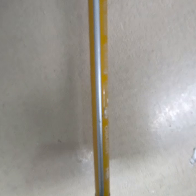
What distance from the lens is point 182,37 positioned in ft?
0.306

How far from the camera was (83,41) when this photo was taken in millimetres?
99

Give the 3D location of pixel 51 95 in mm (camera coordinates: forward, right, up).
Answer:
(108, -26, 1)

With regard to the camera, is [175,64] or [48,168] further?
[48,168]

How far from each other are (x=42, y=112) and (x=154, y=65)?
6.8 centimetres

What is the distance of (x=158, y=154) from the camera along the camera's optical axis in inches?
4.36

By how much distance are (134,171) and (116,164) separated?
0.013m

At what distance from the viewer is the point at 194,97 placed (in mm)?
100

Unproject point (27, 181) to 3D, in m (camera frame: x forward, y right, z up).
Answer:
(0.125, -0.047, -0.053)

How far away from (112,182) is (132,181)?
0.043ft

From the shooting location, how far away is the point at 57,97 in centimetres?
10.8

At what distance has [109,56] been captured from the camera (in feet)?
0.325

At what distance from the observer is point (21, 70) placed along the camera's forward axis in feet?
0.347

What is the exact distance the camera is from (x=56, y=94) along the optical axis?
0.107 meters

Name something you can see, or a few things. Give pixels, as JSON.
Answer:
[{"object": "yellow pencil", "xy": [99, 75]}]

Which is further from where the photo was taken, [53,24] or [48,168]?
[48,168]

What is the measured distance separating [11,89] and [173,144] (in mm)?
100
